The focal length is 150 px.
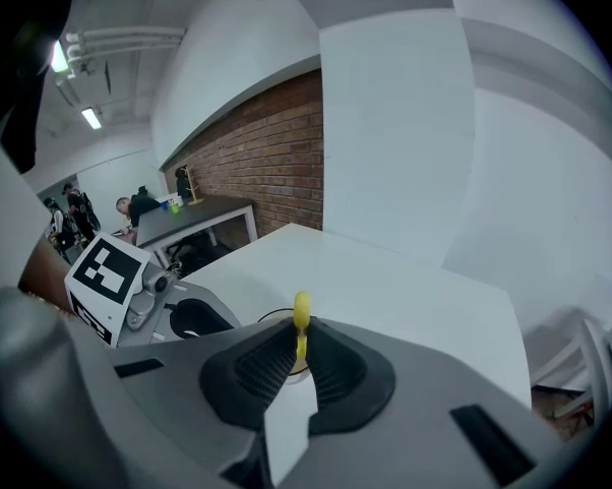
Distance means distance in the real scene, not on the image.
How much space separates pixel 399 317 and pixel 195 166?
2286mm

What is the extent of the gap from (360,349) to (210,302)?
0.182 meters

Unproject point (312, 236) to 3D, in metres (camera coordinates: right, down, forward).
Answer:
(0.024, -0.029, 0.546)

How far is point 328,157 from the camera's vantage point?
0.439 meters

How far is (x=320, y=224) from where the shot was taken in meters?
0.824

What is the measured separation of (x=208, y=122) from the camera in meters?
0.900

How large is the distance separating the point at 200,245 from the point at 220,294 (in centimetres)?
213.0

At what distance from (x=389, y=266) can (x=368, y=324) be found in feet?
0.638

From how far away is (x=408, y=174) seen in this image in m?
0.325

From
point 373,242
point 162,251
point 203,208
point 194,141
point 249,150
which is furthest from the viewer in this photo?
point 162,251

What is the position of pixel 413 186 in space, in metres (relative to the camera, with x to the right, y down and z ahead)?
(0.272, -0.146, 0.330)

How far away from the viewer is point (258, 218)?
1.151 metres

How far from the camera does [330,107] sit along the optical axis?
0.357 metres

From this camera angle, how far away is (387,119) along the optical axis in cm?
29.0

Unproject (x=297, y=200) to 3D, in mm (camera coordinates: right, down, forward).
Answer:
(-49, -249, 848)

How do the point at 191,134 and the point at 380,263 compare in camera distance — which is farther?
the point at 191,134

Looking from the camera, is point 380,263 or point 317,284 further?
point 380,263

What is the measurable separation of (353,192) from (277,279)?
1.094ft

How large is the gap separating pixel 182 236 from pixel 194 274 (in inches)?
22.53

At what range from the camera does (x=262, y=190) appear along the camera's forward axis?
98.2cm

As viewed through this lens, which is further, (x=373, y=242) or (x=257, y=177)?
(x=257, y=177)

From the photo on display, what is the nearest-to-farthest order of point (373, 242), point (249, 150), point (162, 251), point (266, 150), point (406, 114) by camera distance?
point (406, 114), point (373, 242), point (266, 150), point (249, 150), point (162, 251)

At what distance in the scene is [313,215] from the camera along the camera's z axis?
2.700 feet
